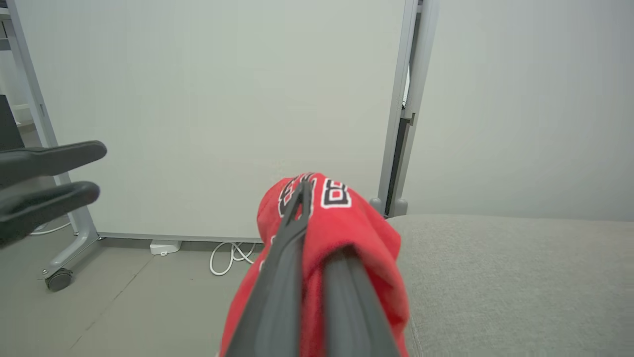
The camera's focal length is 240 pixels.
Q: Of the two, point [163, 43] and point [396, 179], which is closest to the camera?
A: point [163, 43]
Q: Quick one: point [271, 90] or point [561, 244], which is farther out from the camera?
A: point [271, 90]
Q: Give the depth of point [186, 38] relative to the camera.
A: 57.1 cm
